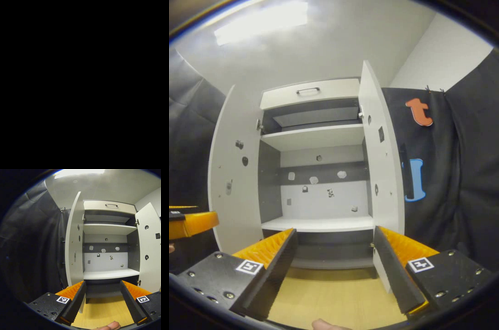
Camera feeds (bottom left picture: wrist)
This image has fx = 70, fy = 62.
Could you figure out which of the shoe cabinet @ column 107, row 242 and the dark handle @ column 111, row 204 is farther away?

the shoe cabinet

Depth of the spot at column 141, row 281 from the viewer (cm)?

17.1 cm

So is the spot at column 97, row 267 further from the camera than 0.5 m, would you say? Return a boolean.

false

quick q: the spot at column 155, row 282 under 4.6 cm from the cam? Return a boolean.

false

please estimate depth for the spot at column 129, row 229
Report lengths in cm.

24.6 cm

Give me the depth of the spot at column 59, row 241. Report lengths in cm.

49.2 cm

